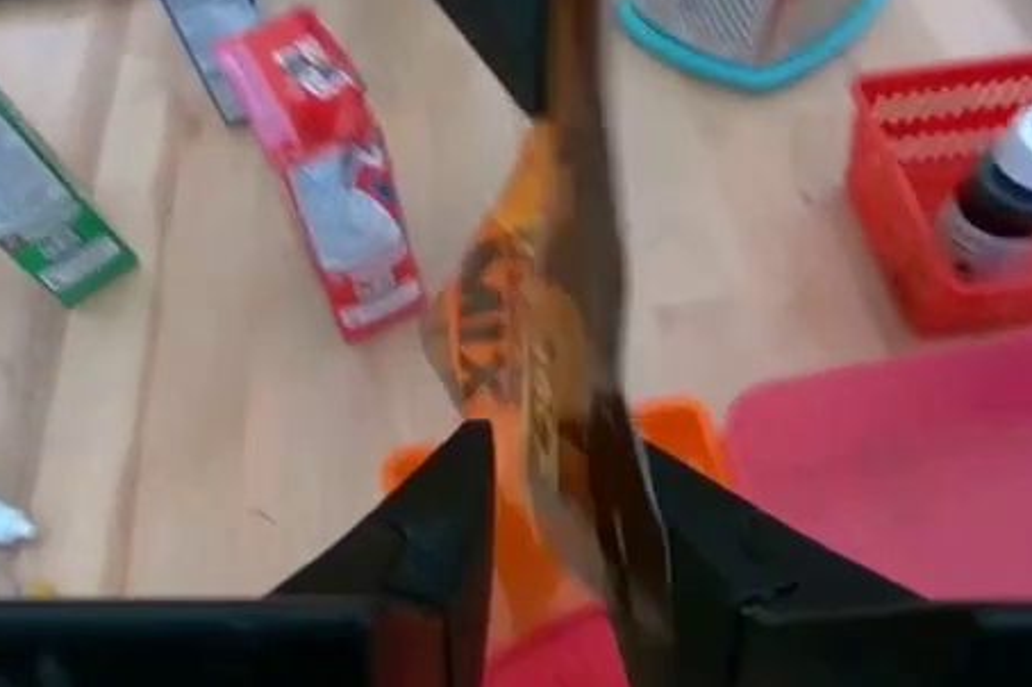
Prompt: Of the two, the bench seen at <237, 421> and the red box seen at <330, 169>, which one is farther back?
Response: The bench

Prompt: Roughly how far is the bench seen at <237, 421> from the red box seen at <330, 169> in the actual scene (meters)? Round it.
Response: 0.13 m

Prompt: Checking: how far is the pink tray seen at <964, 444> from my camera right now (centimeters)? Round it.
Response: 29 cm

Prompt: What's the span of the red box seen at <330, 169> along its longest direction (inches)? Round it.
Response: 5 in

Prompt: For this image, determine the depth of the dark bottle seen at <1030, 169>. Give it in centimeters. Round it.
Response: 24 cm

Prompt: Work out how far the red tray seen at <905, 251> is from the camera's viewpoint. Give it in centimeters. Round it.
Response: 30 cm

